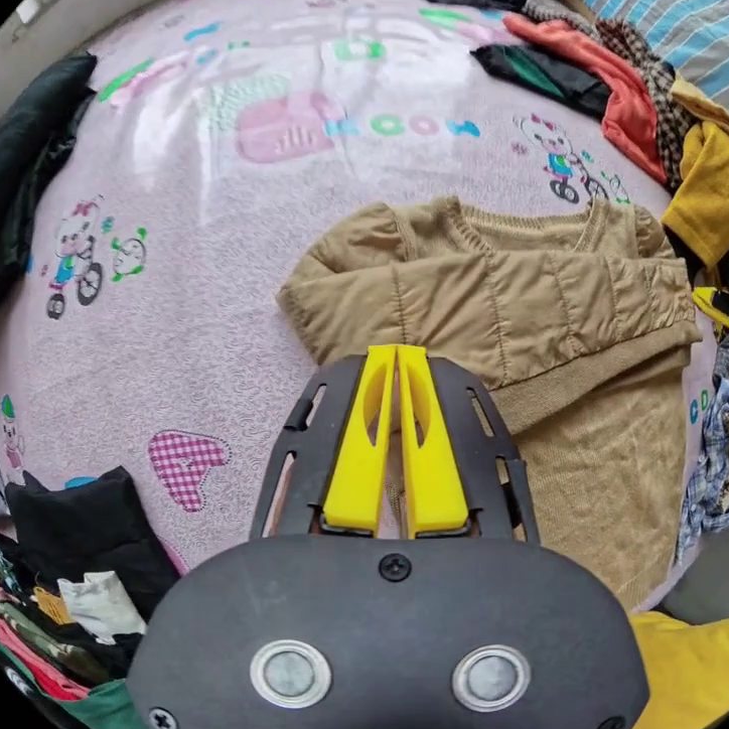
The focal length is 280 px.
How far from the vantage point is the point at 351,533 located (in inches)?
2.50

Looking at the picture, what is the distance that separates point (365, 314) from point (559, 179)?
0.349 metres

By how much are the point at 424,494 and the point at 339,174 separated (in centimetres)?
31.2

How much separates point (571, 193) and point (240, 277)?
1.411 feet

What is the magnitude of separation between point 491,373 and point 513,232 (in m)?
0.171

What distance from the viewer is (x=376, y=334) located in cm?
20.3

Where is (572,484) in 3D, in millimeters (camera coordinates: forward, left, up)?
(252, -234, -141)

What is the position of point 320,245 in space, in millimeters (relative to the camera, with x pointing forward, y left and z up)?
(232, 39, 103)

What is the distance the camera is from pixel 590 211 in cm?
26.6

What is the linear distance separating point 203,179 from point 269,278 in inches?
6.52

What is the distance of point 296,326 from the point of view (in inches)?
8.79

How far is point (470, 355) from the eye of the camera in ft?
0.689

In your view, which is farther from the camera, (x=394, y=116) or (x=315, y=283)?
(x=394, y=116)

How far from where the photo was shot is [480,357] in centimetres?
21.1

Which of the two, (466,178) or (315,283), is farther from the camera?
(466,178)

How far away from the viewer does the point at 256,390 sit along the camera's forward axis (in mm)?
249

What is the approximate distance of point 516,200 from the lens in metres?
0.273

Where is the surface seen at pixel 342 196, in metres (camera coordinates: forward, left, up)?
(0.264, 0.025, 0.173)

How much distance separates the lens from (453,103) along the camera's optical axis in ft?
0.914

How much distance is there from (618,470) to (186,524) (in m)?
0.505
